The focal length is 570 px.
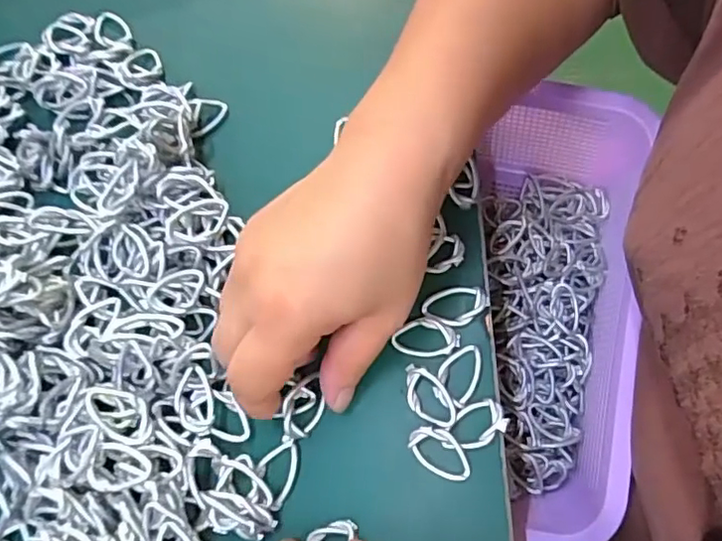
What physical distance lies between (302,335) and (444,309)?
0.283ft

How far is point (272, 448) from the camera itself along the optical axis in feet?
0.901

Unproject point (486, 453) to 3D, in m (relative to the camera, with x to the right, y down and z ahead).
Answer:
(0.059, 0.085, 0.251)

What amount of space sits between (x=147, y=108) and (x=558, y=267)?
0.832ft

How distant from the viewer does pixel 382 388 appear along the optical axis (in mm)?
272

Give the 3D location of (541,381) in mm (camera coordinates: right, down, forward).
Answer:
(111, 69, 330)

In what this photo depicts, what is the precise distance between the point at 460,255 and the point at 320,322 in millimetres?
94

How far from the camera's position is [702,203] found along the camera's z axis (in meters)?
0.183

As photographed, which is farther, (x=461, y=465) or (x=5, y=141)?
(x=5, y=141)

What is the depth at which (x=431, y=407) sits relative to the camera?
0.265 metres

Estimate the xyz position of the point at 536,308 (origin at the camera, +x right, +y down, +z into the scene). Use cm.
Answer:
(11.0, 2.4, 33.6)

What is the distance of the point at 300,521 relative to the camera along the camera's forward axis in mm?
257

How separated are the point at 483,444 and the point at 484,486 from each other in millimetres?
19

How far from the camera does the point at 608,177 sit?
363mm

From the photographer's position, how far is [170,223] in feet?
0.963

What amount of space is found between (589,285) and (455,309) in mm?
121

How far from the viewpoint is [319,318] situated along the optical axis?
0.729 ft

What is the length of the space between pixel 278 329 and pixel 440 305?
93 millimetres

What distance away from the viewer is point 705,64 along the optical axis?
0.209 m
